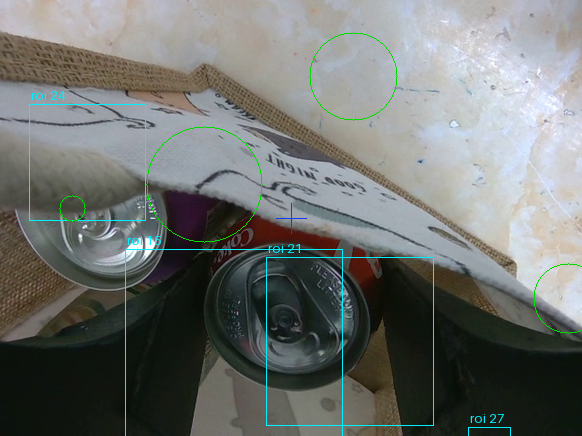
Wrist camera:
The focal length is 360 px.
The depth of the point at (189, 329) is 7.6 cm.
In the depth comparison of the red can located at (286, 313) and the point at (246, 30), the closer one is the red can located at (286, 313).
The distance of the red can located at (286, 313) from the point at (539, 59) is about 18.0 cm.
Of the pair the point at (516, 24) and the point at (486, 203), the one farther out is the point at (486, 203).
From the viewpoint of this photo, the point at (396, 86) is 19.2 cm away.
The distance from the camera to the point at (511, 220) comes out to 20.4 cm.
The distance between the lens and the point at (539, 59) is 17.8 cm.
